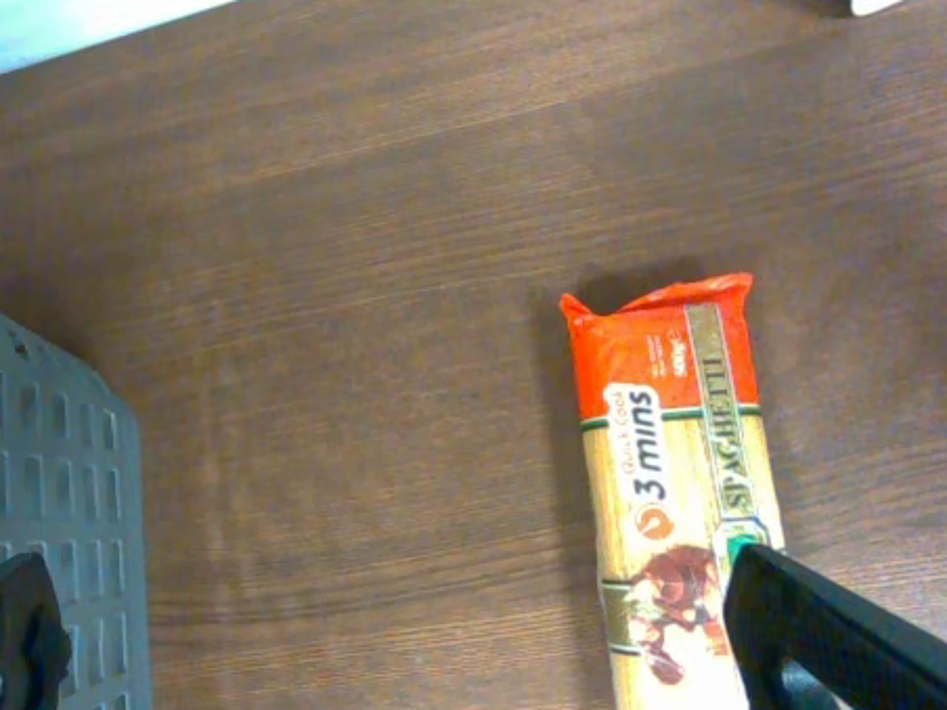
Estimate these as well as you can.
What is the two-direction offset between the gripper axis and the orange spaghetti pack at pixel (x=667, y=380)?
Right: 13.0 cm, down: 8.5 cm.

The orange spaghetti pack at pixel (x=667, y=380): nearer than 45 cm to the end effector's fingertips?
Yes.

